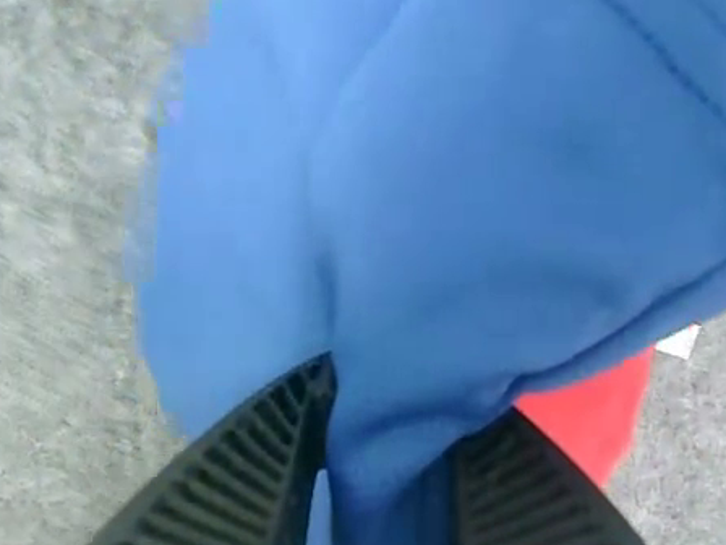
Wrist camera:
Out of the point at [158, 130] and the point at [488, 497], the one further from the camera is the point at [158, 130].
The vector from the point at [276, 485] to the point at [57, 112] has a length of 18.8 centimetres.
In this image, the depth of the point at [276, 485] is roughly 9.9 centimetres.
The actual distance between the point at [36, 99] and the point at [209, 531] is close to 19.5 centimetres.
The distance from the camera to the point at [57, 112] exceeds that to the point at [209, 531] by 15.4 centimetres.
